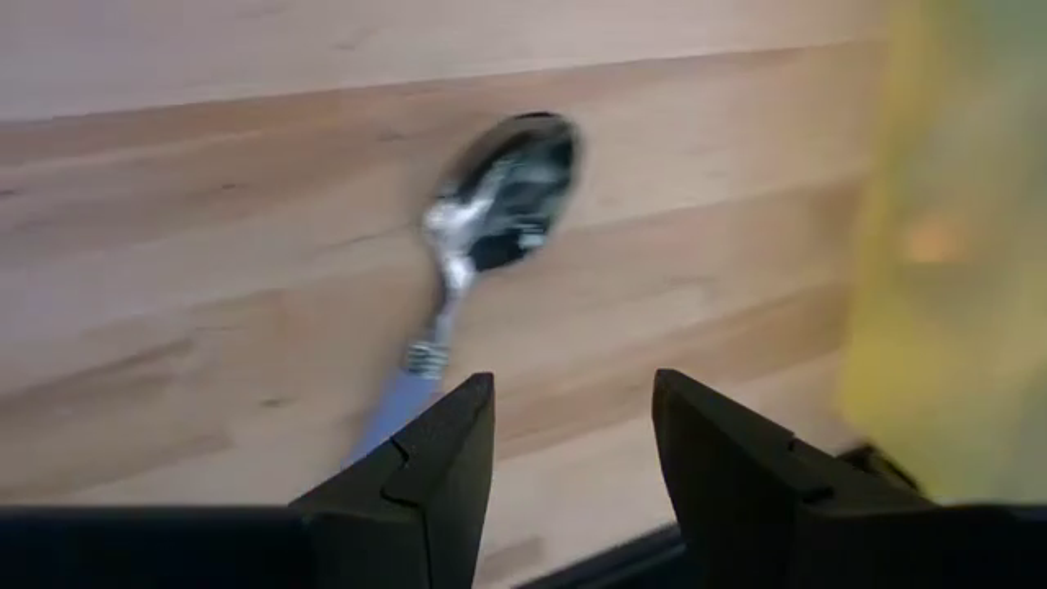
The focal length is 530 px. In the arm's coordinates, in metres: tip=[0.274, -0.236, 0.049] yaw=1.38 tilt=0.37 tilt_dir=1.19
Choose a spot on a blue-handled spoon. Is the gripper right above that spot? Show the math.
Blue-handled spoon: at (475, 229)
Spot straight below the gripper: (488, 285)
Error right in the image ≈ -0.006 m
Error up in the image ≈ 0.021 m
Image right, in the arm's axes = (cos(yaw), sin(yaw)) = (cos(1.38), sin(1.38)) = (0.190, 0.982)
Image up, in the arm's axes = (-sin(yaw), cos(yaw)) = (-0.982, 0.190)
Move = error right · image right + error up · image up = -0.006 · (0.190, 0.982) + 0.021 · (-0.982, 0.190) = (-0.022, -0.002) m
Target = tip + move = (0.274, -0.236) + (-0.022, -0.002) = (0.252, -0.238) m
Length of the move = √((-0.022)² + (-0.002)²) = 0.022 m
Lined up (within 0.02 m)? 0.022 ≥ 0.02, so no
